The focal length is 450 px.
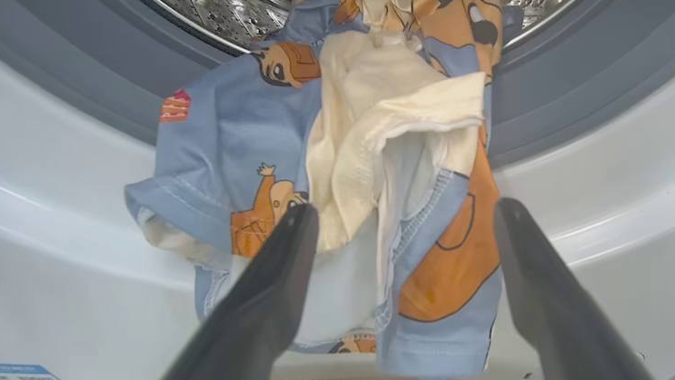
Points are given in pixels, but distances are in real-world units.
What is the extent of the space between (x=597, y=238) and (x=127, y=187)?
0.695 feet

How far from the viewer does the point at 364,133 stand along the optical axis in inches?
6.11

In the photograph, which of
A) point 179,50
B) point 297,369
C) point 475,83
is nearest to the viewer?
point 475,83

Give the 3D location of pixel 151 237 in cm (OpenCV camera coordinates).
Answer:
(-6.9, 1.7, 18.6)

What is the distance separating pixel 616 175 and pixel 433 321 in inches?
4.20

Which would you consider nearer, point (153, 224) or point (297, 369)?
point (153, 224)

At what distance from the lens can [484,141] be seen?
17.1cm

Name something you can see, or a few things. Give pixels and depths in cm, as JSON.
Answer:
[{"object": "clothes", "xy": [382, 182], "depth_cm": 16.9}]

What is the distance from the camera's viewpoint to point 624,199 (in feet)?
0.64

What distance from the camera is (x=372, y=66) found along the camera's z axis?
180 millimetres

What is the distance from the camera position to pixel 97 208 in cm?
23.1

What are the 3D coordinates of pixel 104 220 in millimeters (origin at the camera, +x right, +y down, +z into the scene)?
(-110, 14, 235)

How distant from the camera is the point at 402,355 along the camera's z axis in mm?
202

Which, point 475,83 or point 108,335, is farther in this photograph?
point 108,335

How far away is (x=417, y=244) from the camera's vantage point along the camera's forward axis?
18.3cm

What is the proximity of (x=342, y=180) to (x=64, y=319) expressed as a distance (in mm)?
207

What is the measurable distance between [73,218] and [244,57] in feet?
0.36

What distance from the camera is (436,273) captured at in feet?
0.62
